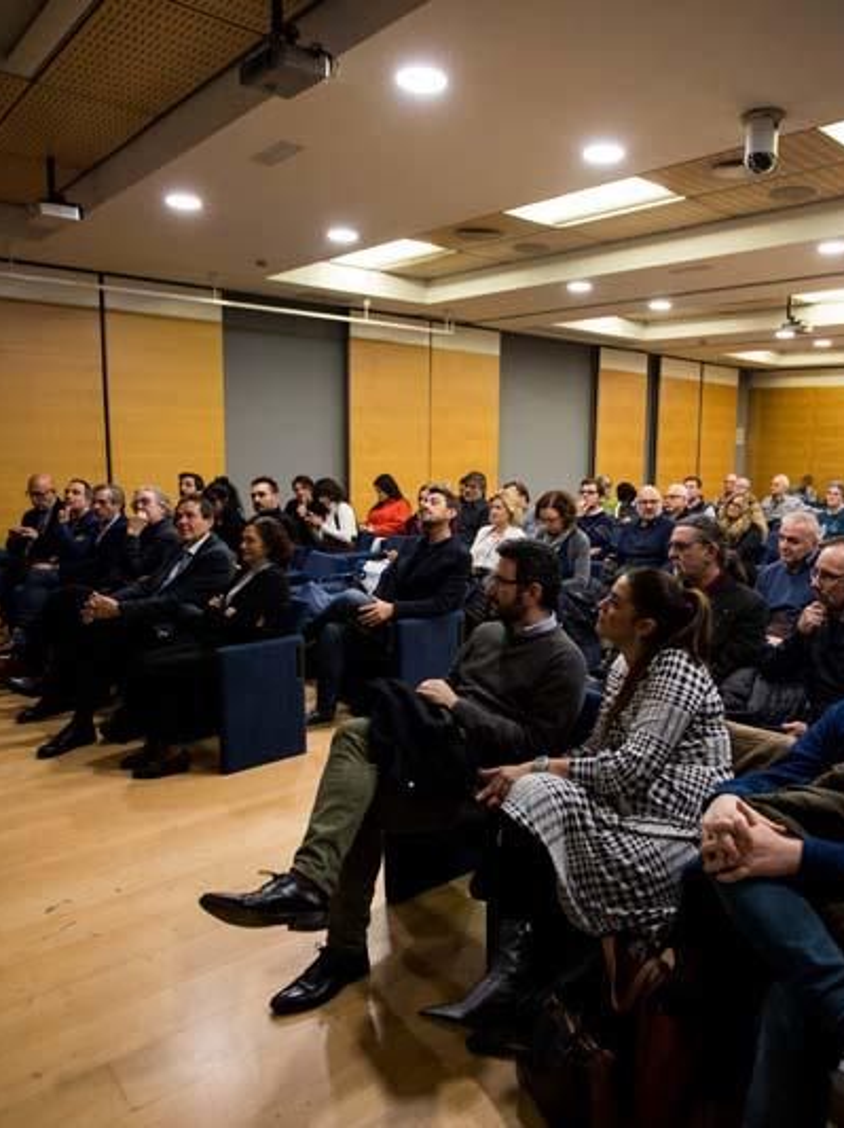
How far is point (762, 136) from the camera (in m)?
3.520
